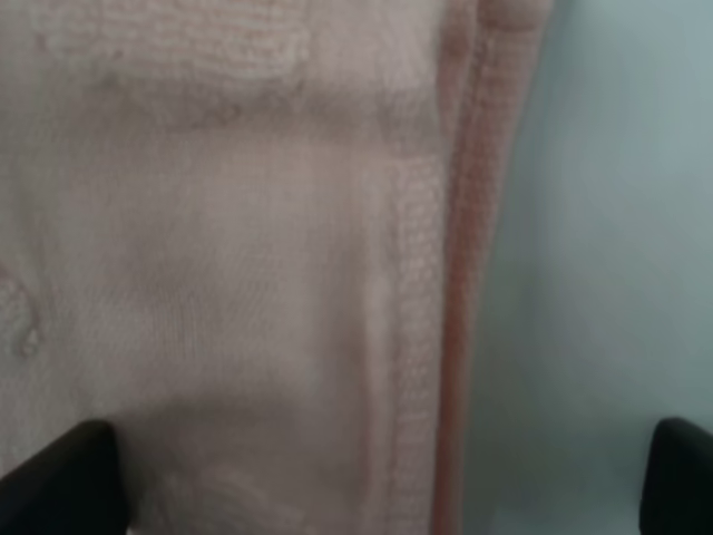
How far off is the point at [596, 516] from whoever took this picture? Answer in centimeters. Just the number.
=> 12.6
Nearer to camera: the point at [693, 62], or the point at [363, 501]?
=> point at [693, 62]
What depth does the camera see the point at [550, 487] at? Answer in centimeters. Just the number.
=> 12.5
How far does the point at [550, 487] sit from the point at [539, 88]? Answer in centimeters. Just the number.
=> 7.1
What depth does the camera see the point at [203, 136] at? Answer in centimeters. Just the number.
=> 10.6
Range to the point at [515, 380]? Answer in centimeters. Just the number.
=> 11.9
